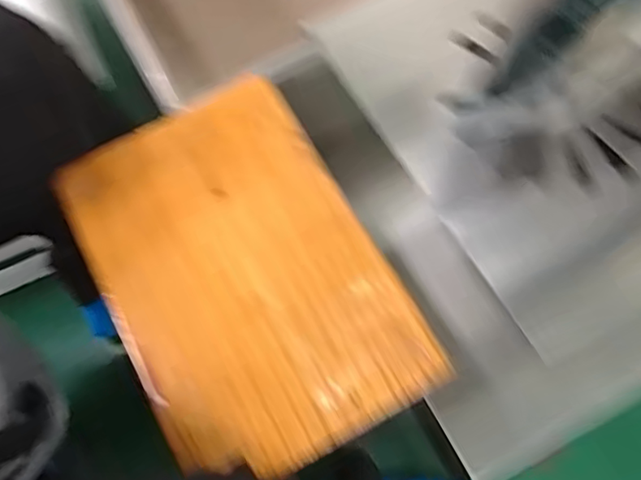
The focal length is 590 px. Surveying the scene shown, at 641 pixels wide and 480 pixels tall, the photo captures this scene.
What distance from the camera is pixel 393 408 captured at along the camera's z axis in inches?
17.12

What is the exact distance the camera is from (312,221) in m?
0.479

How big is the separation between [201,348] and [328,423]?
108 millimetres

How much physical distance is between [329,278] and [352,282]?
0.018 meters

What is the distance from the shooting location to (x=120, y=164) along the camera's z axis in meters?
0.510

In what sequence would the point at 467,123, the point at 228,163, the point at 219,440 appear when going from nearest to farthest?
the point at 219,440 < the point at 467,123 < the point at 228,163

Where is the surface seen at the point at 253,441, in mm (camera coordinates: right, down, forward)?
(-47, 138, 413)

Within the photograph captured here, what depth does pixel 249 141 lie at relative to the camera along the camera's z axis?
1.671 feet

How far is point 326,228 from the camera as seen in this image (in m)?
0.478

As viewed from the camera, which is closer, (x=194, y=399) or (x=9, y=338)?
(x=194, y=399)

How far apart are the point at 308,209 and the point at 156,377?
0.174 meters

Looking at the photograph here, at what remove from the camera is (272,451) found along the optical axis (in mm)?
413

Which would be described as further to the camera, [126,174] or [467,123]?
[126,174]

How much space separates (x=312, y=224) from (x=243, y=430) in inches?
6.45

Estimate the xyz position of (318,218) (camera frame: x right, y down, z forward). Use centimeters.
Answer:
(-0.2, -1.8, 48.3)

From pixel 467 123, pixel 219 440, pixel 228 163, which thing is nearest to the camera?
pixel 219 440

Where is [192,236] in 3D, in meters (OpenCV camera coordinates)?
(-0.105, -0.003, 0.480)

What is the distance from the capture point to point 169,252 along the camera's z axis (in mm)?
476

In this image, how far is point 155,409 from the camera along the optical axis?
1.399 ft

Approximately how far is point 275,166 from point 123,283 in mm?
157

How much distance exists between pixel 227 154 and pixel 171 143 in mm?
55

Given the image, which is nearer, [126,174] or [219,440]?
[219,440]

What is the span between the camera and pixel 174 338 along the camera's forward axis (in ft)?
1.462
